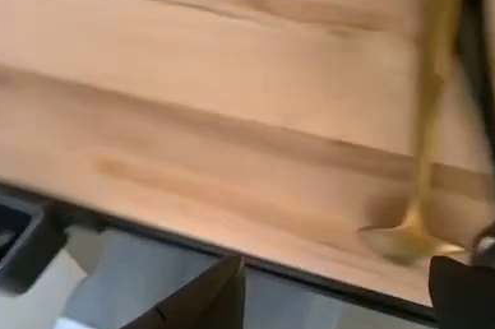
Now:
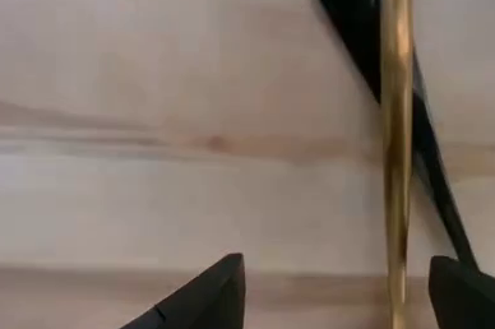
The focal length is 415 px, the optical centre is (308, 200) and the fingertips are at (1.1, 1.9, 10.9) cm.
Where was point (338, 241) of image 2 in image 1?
[370, 116]
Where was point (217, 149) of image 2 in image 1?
[260, 7]
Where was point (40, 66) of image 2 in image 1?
out of view
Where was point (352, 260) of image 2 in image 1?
[384, 136]
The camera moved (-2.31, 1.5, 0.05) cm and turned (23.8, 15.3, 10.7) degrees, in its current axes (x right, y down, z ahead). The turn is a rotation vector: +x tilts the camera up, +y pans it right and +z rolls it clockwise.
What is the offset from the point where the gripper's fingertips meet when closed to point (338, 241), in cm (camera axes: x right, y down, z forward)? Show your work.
In image 1: (370, 116)
Lens distortion: small
With the camera's turn undone = (370, 116) rotated by (-23.8, -15.3, -10.7) degrees = (257, 291)
Parallax in x = 257 − 338 = -81 px
Pixels from centre = 257 − 308 = -51 px
Depth = (focal length × move right − pixels from centre × move ahead) / parallax = (415 × (-2.31) − (-51) × 0.05) / (-81) = (-958.65 − (-2.55)) / (-81) = -956.1 / (-81) = 11.8 cm
Right of the camera = (x − centre x) × depth / focal length = (338 − 308) × 11.8 / 415 = 0.9 cm
Down from the camera = (y − centre y) × depth / focal length = (241 − 200) × 11.8 / 415 = 1.2 cm
Offset = (right, down, depth) − fingertips = (0.9, 1.2, 11.8) − (1.1, 1.9, 10.9) = (-0.2, -0.7, 0.9) cm
Between the fingers? maybe
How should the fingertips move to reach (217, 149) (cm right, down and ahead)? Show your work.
In image 1: (260, 7)
Lens distortion: small
With the camera's turn undone = (260, 7) rotated by (-23.8, -15.3, -10.7) degrees = (131, 207)
Parallax in x = 131 − 217 = -86 px
Pixels from centre = 131 − 308 = -177 px
Depth = (focal length × move right − pixels from centre × move ahead) / parallax = (415 × (-2.31) − (-177) × 0.05) / (-86) = (-958.65 − (-8.85)) / (-86) = -949.8 / (-86) = 11.0 cm
Right of the camera = (x − centre x) × depth / focal length = (217 − 308) × 11.0 / 415 = -2.4 cm
Down from the camera = (y − centre y) × depth / focal length = (149 − 200) × 11.0 / 415 = -1.4 cm
Offset = (right, down, depth) − fingertips = (-2.4, -1.4, 11.0) − (1.1, 1.9, 10.9) = (-3.5, -3.3, 0.1) cm
Between the fingers? no
